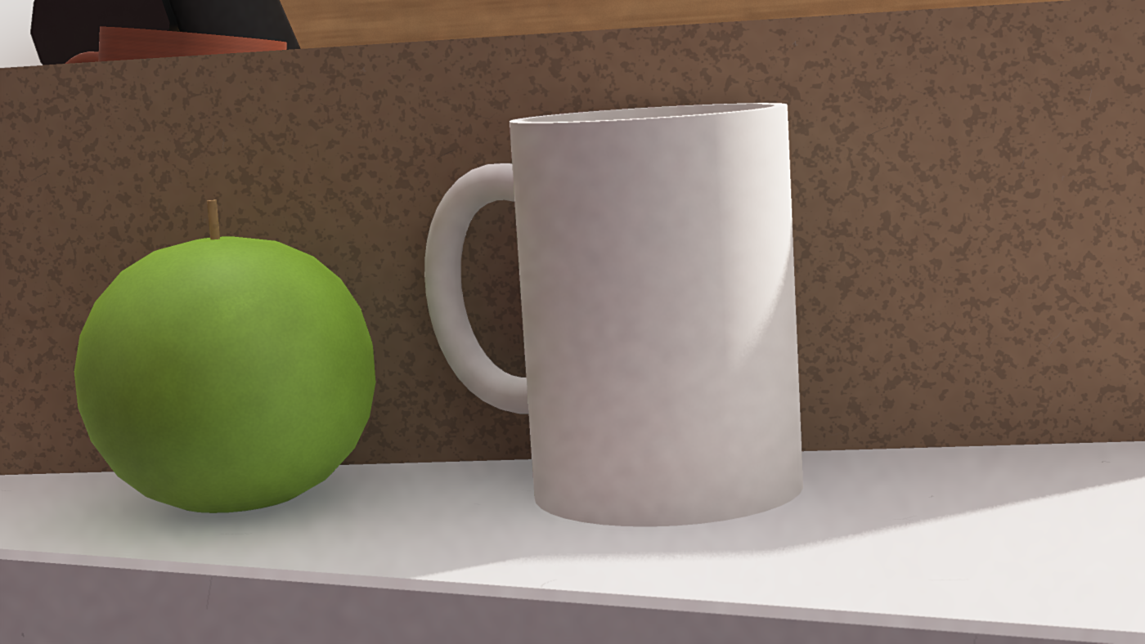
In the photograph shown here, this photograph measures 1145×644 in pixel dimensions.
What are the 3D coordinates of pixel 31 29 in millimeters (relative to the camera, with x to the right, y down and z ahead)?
(-308, -167, 1000)

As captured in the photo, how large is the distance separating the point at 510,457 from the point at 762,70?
0.13 metres

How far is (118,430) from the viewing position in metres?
0.44

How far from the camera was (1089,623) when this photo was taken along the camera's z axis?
1.110 ft

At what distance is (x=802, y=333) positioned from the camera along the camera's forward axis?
48.7 cm

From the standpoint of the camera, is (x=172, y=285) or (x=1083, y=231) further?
(x=1083, y=231)

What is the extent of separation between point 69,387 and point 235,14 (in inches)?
20.82

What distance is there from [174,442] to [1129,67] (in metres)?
0.27

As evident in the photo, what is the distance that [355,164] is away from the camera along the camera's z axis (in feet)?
1.63

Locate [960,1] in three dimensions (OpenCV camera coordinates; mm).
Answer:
(235, -194, 1061)

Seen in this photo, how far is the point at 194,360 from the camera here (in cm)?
42.7

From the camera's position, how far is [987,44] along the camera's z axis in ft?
1.54

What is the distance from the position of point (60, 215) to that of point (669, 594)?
235 millimetres

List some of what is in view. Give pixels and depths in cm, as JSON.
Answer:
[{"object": "mug", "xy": [642, 310], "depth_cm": 41.7}]

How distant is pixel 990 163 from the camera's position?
0.47 metres

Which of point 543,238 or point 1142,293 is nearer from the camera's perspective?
point 543,238

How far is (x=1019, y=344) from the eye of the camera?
480mm

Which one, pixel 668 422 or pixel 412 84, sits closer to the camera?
pixel 668 422
